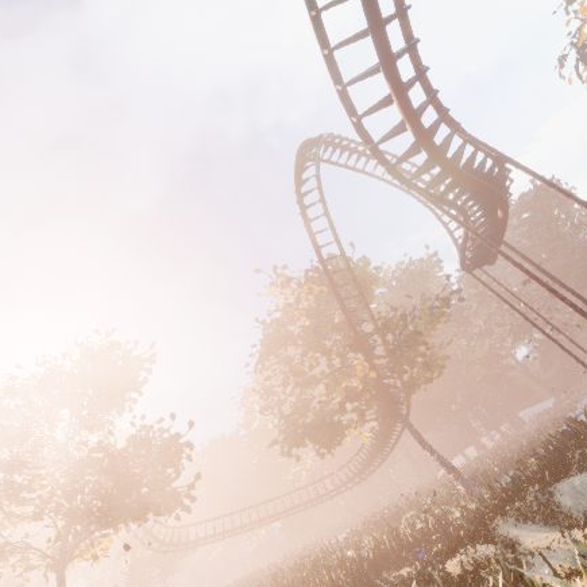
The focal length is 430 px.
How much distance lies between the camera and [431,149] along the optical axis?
1226cm

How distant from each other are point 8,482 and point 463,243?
2141 cm

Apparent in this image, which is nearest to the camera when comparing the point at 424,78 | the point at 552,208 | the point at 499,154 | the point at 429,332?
the point at 424,78

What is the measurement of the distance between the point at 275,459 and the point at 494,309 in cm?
4739

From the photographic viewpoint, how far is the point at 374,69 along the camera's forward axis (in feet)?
35.3

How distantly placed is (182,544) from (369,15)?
43670 mm

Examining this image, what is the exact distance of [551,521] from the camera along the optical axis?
16.3 metres

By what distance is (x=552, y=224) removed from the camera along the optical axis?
7143cm

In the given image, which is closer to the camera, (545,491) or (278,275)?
(545,491)

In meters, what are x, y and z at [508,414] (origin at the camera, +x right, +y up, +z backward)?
(35.09, -19.79, -79.57)

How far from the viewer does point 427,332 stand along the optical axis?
3490 centimetres

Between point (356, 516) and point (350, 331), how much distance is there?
3742 cm

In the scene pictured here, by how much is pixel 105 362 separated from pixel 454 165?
61.6 feet

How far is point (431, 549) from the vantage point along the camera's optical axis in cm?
2146

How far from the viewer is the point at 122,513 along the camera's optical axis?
1973 cm

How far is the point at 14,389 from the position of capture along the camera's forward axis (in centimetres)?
2022

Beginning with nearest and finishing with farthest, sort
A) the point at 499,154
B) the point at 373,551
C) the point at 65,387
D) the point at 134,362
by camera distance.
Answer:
the point at 499,154
the point at 65,387
the point at 373,551
the point at 134,362

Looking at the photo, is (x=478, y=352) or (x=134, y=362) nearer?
(x=134, y=362)

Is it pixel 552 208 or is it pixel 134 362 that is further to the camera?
pixel 552 208

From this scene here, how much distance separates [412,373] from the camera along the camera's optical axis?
3913cm

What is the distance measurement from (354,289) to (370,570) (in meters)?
18.4

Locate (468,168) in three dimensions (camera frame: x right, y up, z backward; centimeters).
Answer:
(547, 405, -1425)

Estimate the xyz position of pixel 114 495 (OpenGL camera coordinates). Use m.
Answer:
(-8.05, -8.91, -19.09)
